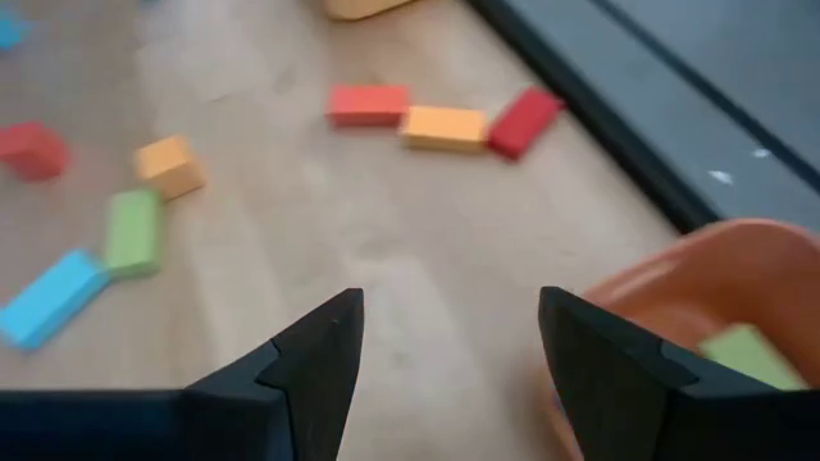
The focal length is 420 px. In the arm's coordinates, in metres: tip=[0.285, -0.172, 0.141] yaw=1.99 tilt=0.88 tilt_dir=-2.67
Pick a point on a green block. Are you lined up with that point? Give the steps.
Green block: at (750, 352)
Going straight down, the gripper lands at: (448, 393)
Error right in the picture: about 0.152 m
Error up in the picture: about 0.012 m
Picture right, in the arm's axes = (cos(yaw), sin(yaw)) = (cos(1.99), sin(1.99)) = (-0.407, 0.913)
Picture up, in the arm's axes = (-sin(yaw), cos(yaw)) = (-0.913, -0.407)
Move = error right * picture right + error up * picture up = 0.152 * (-0.407, 0.913) + 0.012 * (-0.913, -0.407) = (-0.073, 0.134) m
Goal = tip + move = (0.285, -0.172) + (-0.073, 0.134) = (0.212, -0.038) m
Distance to move = sqrt((-0.073)^2 + 0.134^2) = 0.153 m
Lined up (within 0.02 m)? 0.153 >= 0.02, so no
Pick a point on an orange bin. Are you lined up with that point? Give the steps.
Orange bin: at (692, 301)
Going straight down, the gripper lands at: (448, 393)
Error right in the picture: about 0.145 m
Error up in the picture: about 0.047 m
Picture right, in the arm's axes = (cos(yaw), sin(yaw)) = (cos(1.99), sin(1.99)) = (-0.407, 0.913)
Picture up, in the arm's axes = (-sin(yaw), cos(yaw)) = (-0.913, -0.407)
Move = error right * picture right + error up * picture up = 0.145 * (-0.407, 0.913) + 0.047 * (-0.913, -0.407) = (-0.102, 0.113) m
Goal = tip + move = (0.285, -0.172) + (-0.102, 0.113) = (0.183, -0.059) m
Distance to move = sqrt((-0.102)^2 + 0.113^2) = 0.152 m
Lined up (within 0.02 m)? 0.152 >= 0.02, so no
